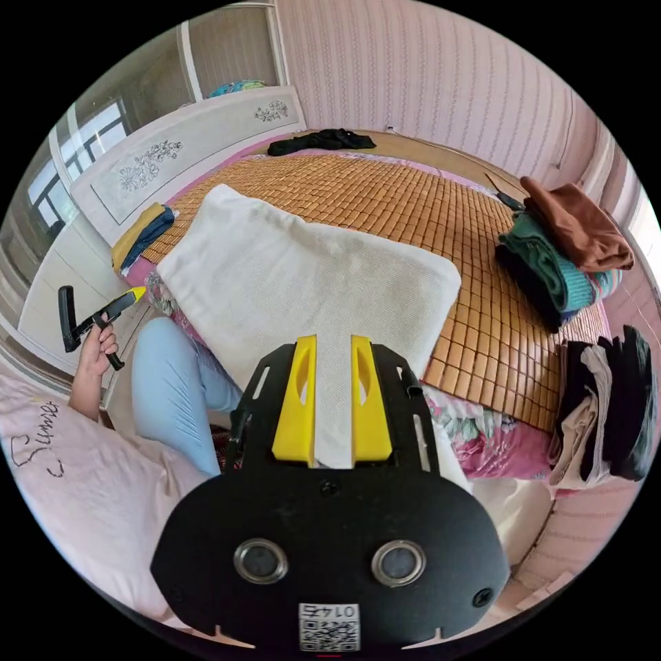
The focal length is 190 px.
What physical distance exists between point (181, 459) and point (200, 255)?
0.425 meters

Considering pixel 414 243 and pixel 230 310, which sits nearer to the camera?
pixel 230 310

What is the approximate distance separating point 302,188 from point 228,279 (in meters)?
0.463

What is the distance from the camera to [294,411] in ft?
0.236

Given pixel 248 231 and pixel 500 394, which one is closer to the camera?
pixel 500 394

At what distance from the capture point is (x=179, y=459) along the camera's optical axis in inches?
10.67

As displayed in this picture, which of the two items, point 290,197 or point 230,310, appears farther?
point 290,197

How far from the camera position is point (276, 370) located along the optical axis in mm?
90

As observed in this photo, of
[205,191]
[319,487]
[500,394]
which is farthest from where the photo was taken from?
[205,191]

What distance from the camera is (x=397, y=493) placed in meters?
0.042

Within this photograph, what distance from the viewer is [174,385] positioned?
1.146 ft

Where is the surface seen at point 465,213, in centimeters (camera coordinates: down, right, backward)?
(-39.3, 41.8, -45.2)

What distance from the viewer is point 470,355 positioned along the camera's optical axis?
279mm

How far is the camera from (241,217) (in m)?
0.339

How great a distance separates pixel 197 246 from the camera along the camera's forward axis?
33.0 cm

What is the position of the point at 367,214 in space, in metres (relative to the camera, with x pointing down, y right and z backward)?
(-0.320, 0.087, -0.440)

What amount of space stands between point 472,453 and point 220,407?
0.695 meters

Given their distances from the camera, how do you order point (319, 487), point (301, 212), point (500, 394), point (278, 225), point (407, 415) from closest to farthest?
point (319, 487) → point (407, 415) → point (500, 394) → point (278, 225) → point (301, 212)

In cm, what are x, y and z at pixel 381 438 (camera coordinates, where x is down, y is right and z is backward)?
(3.5, 1.7, -6.2)

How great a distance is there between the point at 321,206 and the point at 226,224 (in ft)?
0.872

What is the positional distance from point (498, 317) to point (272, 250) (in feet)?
1.495

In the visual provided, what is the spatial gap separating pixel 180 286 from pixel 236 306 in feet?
0.520

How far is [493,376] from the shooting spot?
260mm
